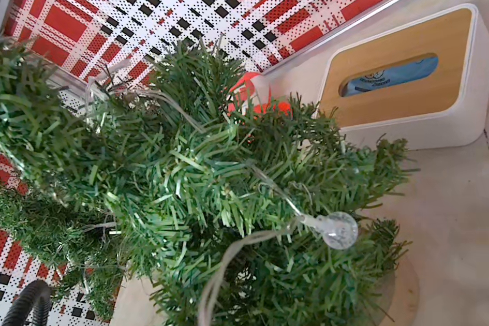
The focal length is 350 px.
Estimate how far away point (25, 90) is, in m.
0.163
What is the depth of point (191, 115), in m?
0.222
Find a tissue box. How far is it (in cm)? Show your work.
Location: (413, 79)
Edges: (390, 30), (433, 147)
Span in pixels = √((433 − 390)² + (147 − 30)²) = 125 px
True span ≈ 14.2 cm
Distance = focal length × true span / span in pixels = 350 × 14.2 / 125 = 39.8 cm
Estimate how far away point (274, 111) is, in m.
0.213
